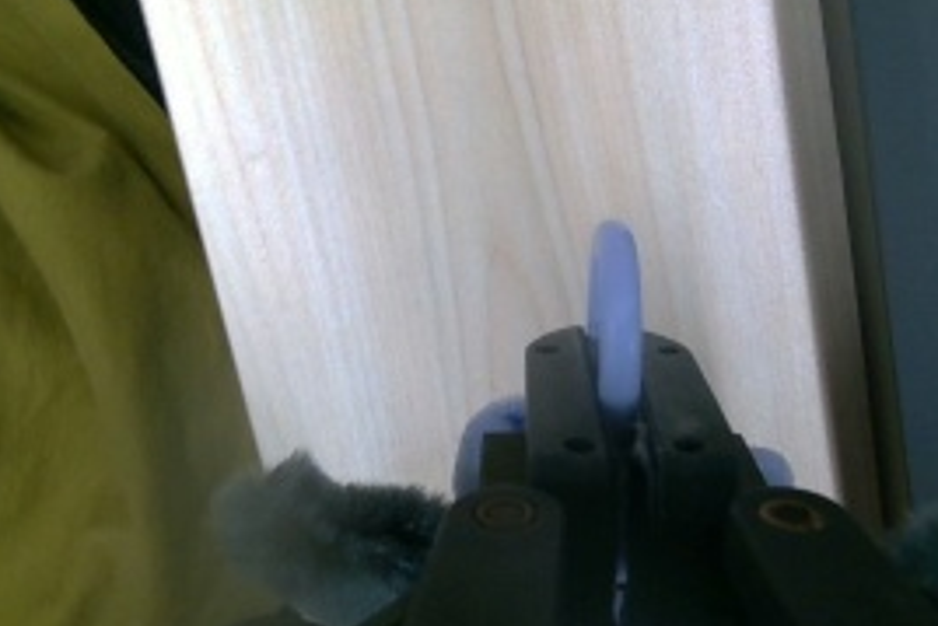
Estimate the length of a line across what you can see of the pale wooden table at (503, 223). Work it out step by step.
Real size ≈ 14.7 cm
Endpoints: (204, 223), (845, 223)
Apparent size = 845 - 204 = 641 px
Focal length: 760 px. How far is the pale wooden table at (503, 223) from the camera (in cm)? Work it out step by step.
Distance = focal length × real size / apparent size = 760 × 14.7 / 641 = 17.4 cm
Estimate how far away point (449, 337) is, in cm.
17.9
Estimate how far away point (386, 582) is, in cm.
9.4
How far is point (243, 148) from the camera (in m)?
0.18
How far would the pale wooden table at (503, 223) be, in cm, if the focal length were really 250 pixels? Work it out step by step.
Distance = focal length × real size / apparent size = 250 × 14.7 / 641 = 5.7 cm
